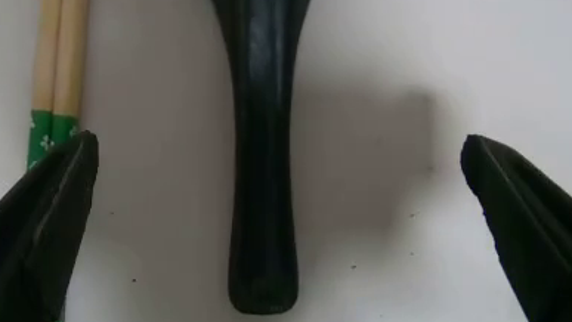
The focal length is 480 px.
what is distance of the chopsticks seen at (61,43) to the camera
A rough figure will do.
0.15 metres

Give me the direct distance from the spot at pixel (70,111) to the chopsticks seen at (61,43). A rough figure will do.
0.02 metres

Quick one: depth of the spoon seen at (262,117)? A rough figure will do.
0.15 metres

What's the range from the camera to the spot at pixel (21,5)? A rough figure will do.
0.15 metres

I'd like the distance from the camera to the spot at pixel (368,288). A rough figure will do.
0.17 metres

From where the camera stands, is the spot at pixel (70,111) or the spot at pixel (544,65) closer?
the spot at pixel (70,111)

